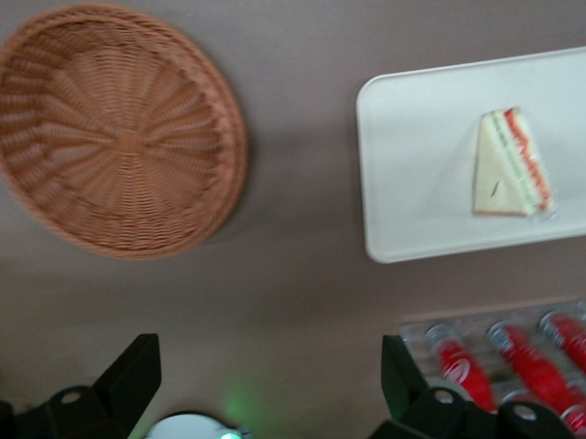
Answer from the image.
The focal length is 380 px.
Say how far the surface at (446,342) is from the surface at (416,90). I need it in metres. 0.383 metres
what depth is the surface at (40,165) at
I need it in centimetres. 47.4 centimetres
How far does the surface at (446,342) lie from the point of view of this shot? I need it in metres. 0.584 metres
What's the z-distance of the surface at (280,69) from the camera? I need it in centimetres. 46.1 centimetres
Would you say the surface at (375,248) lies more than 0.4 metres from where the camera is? Yes
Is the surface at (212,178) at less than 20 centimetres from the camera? No
